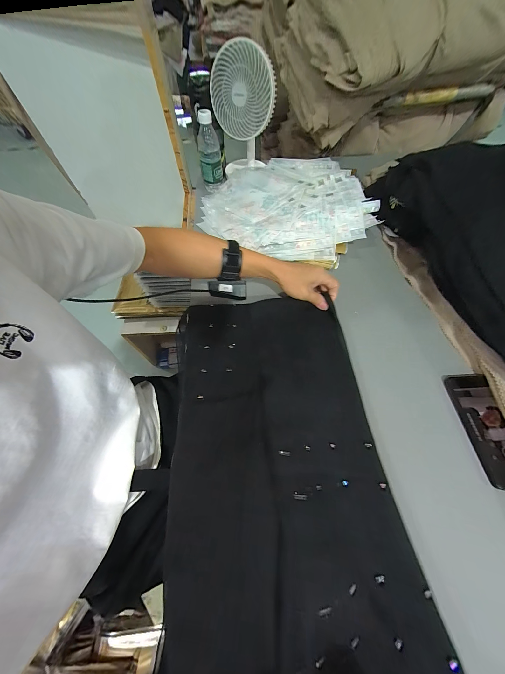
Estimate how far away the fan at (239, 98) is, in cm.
58.0
